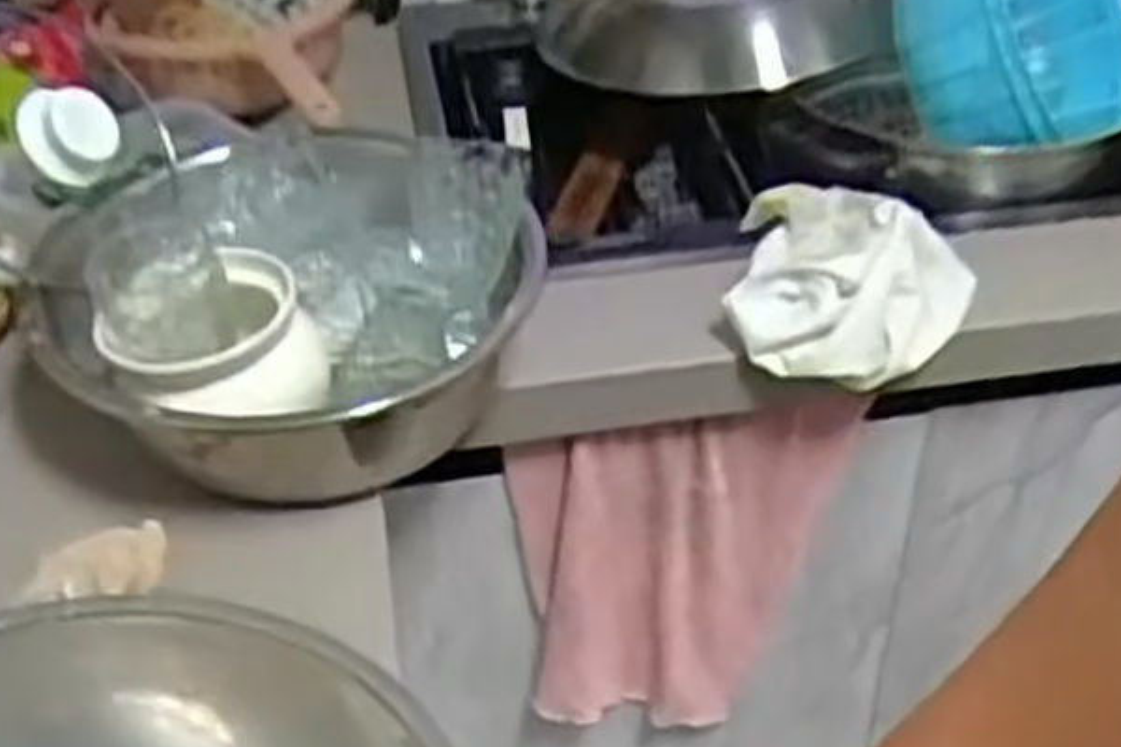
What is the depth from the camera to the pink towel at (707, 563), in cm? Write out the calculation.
Opposite edges: (504, 454), (849, 454)
True size across the line of sight ≈ 25.2 cm
Size in pixels = 849 - 504 = 345 px
Focal length ≈ 1420 px
Distance = focal length × true size / size in pixels = 1420 × 25.2 / 345 = 103.7 cm
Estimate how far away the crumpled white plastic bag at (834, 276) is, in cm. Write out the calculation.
Opposite edges: (725, 293), (975, 293)
True size across the line of sight ≈ 15.9 cm
Size in pixels = 975 - 725 = 250 px
Distance = focal length × true size / size in pixels = 1420 × 15.9 / 250 = 90.3 cm
